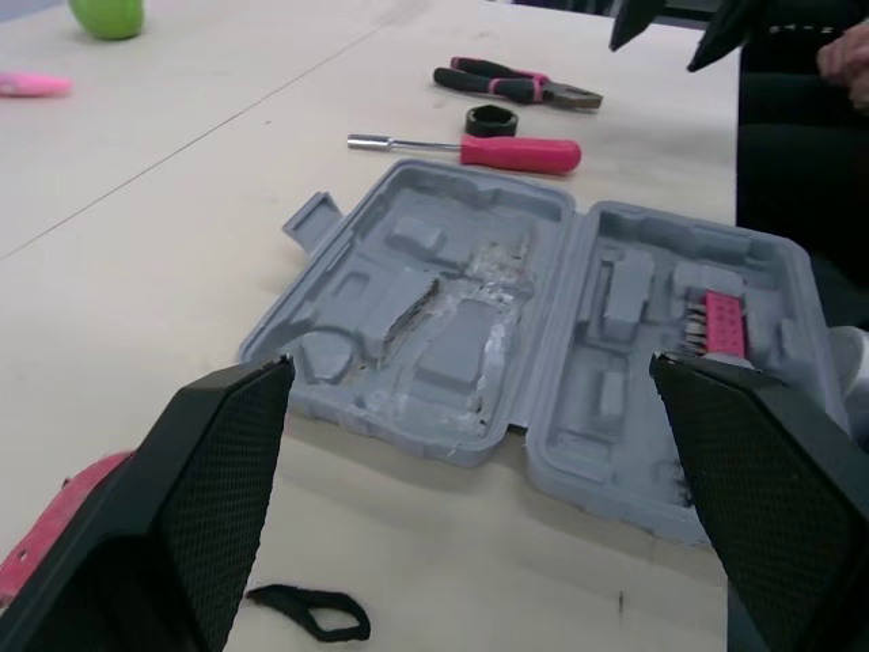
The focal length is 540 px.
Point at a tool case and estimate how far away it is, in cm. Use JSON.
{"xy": [459, 311], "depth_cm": 26.7}
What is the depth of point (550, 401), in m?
0.215
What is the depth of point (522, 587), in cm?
17.9
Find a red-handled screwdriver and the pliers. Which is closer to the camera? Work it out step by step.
Red-handled screwdriver: at (505, 152), depth ≈ 38.1 cm
Pliers: at (469, 75), depth ≈ 48.6 cm
Depths: 38.1 < 48.6
Answer: red-handled screwdriver
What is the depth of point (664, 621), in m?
0.171
